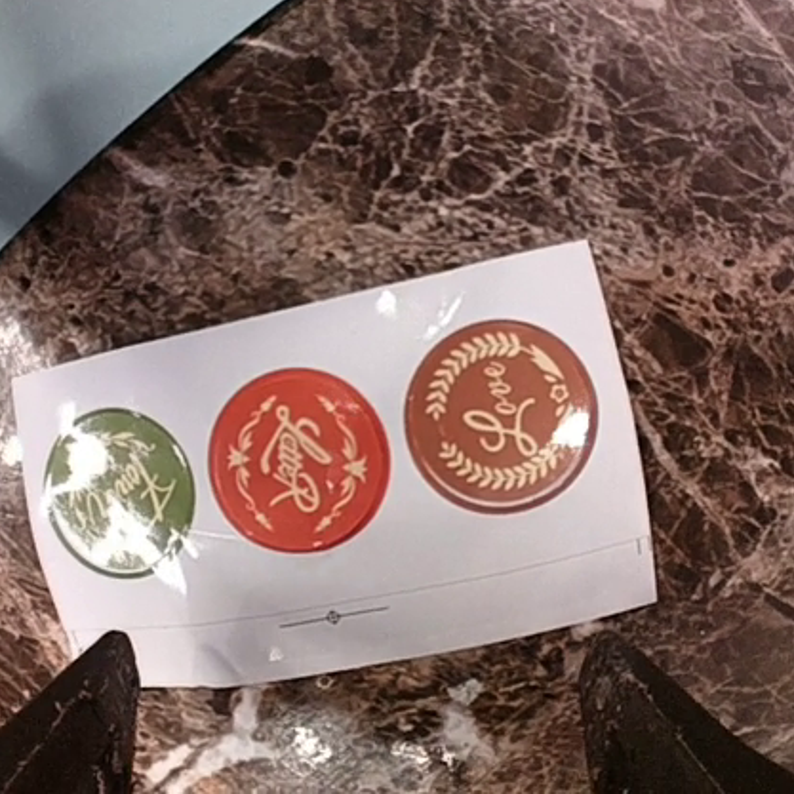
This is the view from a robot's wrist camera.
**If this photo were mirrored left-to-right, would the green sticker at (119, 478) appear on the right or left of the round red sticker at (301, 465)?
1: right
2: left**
1

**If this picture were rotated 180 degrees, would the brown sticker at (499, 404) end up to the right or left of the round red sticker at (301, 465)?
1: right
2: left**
2

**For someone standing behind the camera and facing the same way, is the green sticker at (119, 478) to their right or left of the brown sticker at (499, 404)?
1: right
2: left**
2

